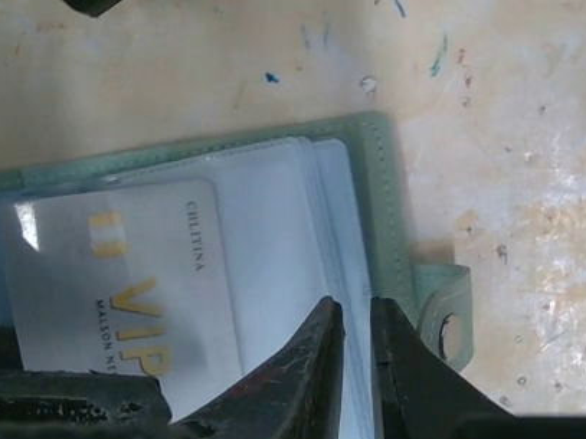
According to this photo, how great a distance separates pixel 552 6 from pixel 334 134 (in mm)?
64

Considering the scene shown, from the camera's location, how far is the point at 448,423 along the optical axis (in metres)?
0.074

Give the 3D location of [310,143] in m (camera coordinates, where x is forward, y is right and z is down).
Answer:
(0.163, 0.005, -0.020)

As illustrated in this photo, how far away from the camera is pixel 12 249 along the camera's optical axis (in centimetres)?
17.1

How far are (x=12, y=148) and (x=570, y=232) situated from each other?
0.156m

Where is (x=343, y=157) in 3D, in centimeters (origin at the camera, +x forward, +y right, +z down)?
(16.3, 1.4, -1.6)

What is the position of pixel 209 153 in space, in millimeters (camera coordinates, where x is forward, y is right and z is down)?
(171, -22, -18)

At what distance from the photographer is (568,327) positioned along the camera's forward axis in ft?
0.530

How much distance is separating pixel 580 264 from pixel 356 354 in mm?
66

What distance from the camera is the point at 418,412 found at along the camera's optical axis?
0.260ft

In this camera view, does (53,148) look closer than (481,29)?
No

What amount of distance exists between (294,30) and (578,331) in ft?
0.364

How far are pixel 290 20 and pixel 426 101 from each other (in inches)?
1.63

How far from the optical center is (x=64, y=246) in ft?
0.554

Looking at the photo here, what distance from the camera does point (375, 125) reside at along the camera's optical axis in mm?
163

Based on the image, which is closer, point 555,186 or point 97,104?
point 555,186

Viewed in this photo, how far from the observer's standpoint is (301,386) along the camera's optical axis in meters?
0.091

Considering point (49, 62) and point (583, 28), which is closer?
point (583, 28)

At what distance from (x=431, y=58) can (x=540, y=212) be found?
50mm

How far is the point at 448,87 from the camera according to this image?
0.158 m

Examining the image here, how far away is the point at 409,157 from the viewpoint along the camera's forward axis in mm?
163
